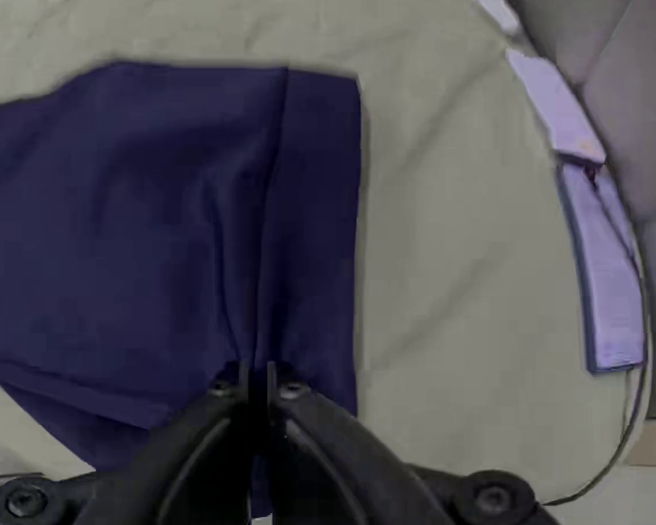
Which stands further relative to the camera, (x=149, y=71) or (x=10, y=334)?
(x=149, y=71)

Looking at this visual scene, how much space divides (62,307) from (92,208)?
6.5 cm

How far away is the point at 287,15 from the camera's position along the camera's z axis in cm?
22.7

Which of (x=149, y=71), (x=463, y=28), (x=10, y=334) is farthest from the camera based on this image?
(x=463, y=28)

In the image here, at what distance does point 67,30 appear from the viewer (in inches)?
7.85

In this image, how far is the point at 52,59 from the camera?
0.184 meters

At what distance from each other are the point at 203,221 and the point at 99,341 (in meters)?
0.092

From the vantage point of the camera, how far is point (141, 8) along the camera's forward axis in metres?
0.216

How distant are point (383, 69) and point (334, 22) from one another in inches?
2.82

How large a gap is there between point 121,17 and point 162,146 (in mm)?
190

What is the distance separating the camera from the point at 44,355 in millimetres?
140

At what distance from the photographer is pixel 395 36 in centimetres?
23.3

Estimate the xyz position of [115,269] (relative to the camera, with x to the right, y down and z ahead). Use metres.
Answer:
(-0.119, 0.007, 0.158)

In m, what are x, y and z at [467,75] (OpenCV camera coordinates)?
(0.123, -0.147, 0.229)

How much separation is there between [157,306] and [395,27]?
0.291 meters

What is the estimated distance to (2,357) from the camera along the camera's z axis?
0.435 feet

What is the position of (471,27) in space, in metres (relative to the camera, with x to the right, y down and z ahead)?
(0.161, -0.229, 0.261)

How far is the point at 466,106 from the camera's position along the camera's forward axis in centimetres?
21.8

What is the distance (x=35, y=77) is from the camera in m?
0.174

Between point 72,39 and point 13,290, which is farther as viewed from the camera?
point 72,39

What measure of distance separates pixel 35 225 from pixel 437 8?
1.353 ft

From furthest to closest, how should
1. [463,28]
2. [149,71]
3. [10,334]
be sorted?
[463,28] → [149,71] → [10,334]
